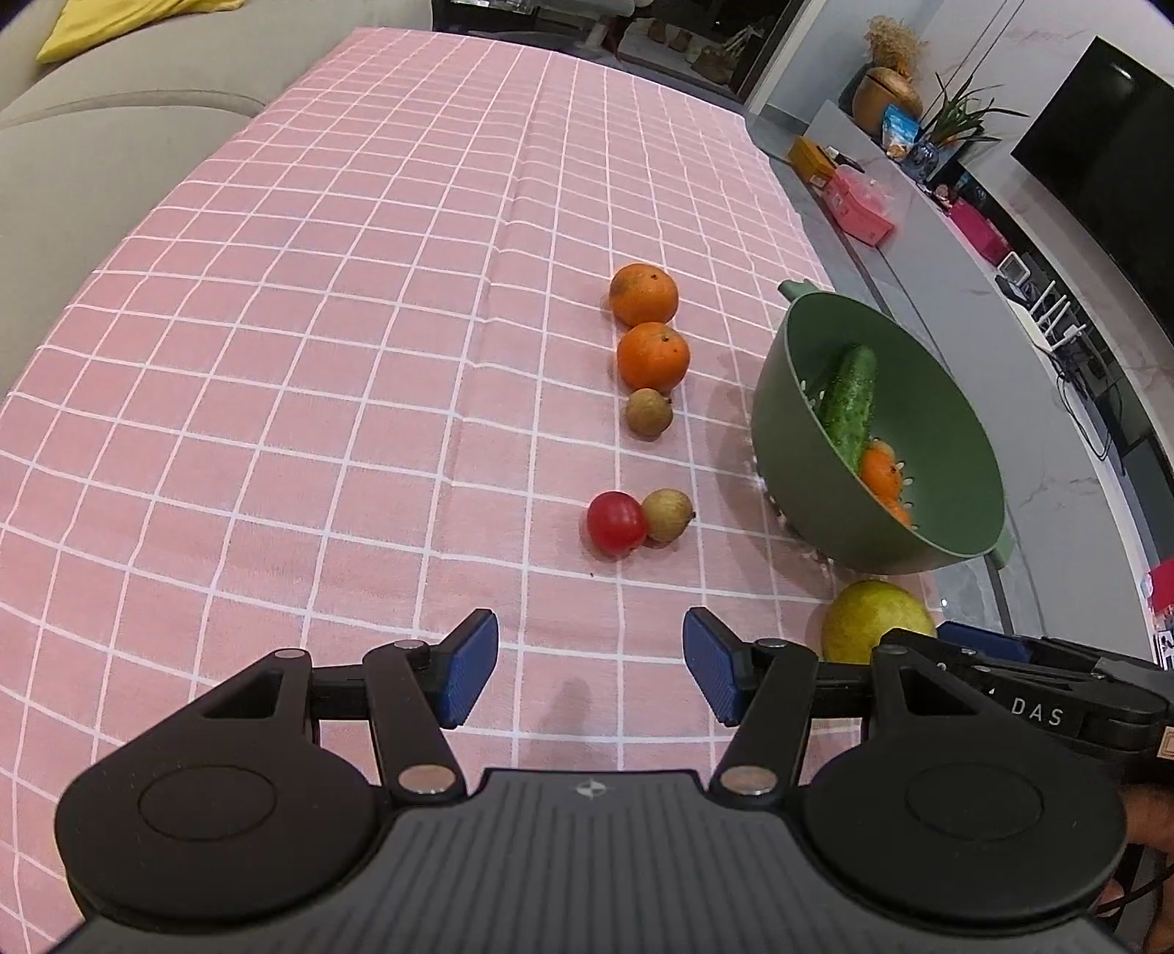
In camera coordinates, the orange @ column 642, row 293 has a depth of 13.2 inches.
The span of the small brown fruit @ column 666, row 508 from edge to edge is 1.0 inches.
Of the small brown fruit @ column 666, row 508 and the green bowl @ column 923, row 415, the lower depth value goes to the small brown fruit.
